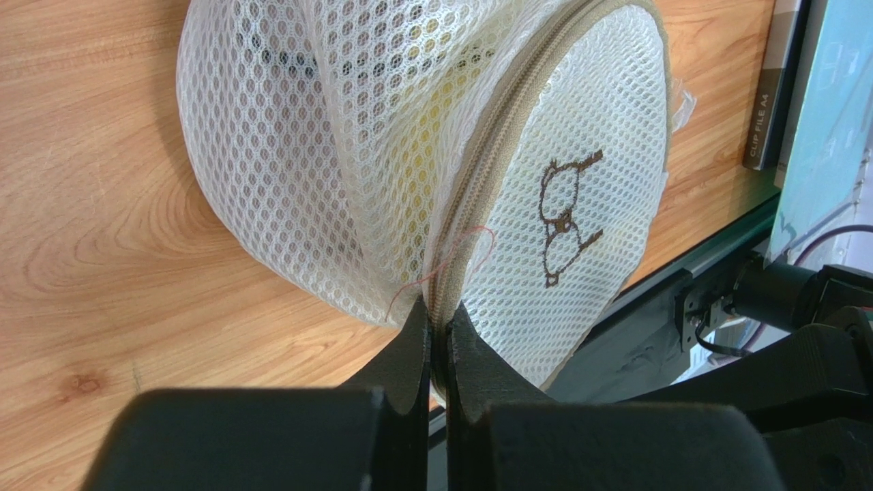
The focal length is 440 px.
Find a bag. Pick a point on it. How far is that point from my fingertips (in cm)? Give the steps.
Where the fingertips would meet: pixel (440, 306), depth ~ 14.9 cm
Bag: pixel (428, 135), depth ~ 12.3 cm
Ahead = object depth - fingertip depth = 12.3 - 14.9 = -2.6 cm
Right of the fingertips ~ -0.3 cm
Down from the fingertips ~ -5.1 cm
Straight-line distance = sqrt(ahead**2 + right**2 + down**2) = sqrt((-2.6)**2 + (-0.3)**2 + (-5.1)**2) = 5.7 cm
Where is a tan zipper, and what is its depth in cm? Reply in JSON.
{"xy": [489, 152], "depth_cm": 10.9}
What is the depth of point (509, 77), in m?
0.110
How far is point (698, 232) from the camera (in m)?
0.400
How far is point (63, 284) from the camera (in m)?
0.165
